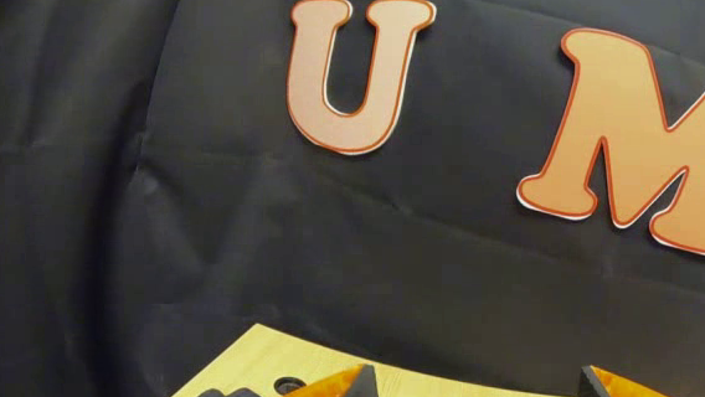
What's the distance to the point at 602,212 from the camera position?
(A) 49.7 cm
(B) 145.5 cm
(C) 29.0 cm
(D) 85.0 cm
A
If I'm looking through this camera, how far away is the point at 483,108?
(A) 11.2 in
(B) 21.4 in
B
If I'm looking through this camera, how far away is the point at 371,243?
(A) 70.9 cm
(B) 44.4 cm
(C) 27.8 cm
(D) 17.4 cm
A
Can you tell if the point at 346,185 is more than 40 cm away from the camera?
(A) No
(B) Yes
B
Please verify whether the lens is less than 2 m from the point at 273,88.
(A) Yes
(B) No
A
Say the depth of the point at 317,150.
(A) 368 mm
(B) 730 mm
B
